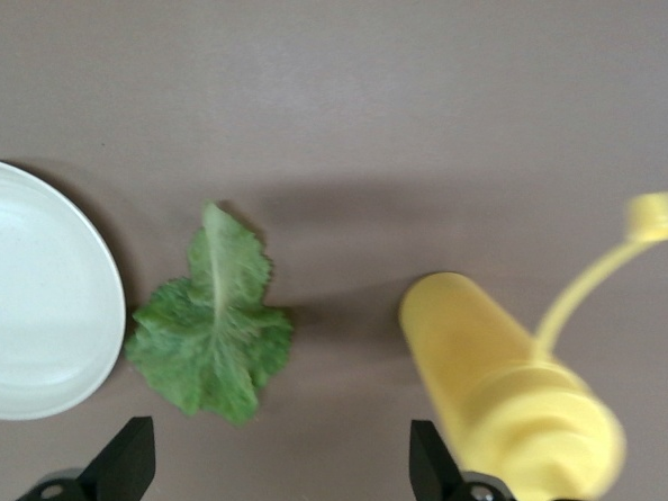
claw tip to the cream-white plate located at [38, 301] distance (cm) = 26.2
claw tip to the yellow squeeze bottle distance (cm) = 9.3
